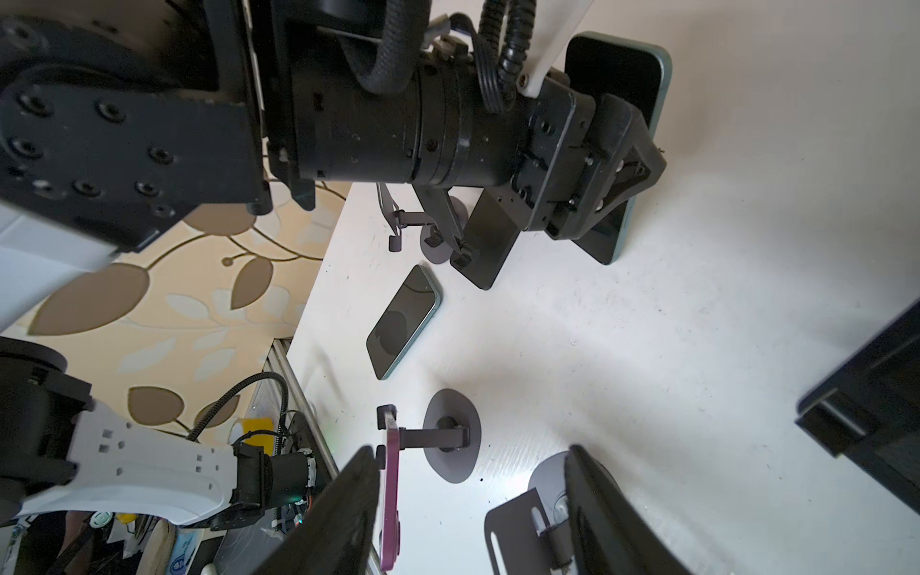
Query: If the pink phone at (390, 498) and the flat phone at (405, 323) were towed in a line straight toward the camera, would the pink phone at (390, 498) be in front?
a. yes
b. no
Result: a
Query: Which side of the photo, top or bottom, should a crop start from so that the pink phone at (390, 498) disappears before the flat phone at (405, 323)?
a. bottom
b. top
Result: a
